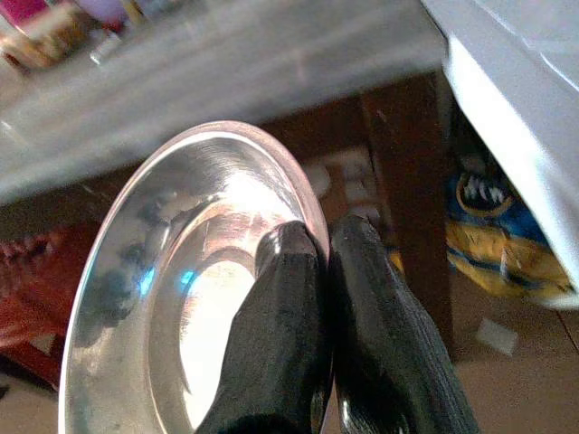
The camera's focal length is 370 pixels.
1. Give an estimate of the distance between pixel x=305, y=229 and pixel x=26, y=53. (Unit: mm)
About 800 mm
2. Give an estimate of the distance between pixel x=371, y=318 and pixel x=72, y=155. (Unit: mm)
About 357 mm
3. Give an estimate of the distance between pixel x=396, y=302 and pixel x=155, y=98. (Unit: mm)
About 350 mm
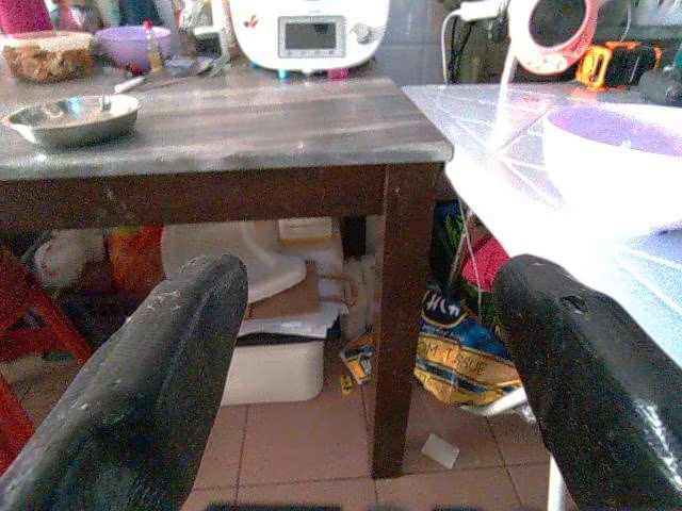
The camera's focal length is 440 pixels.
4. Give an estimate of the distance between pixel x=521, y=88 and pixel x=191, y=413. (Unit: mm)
About 765 mm
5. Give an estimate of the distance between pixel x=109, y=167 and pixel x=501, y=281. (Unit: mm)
About 444 mm
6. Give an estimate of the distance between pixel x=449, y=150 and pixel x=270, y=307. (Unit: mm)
About 580 mm
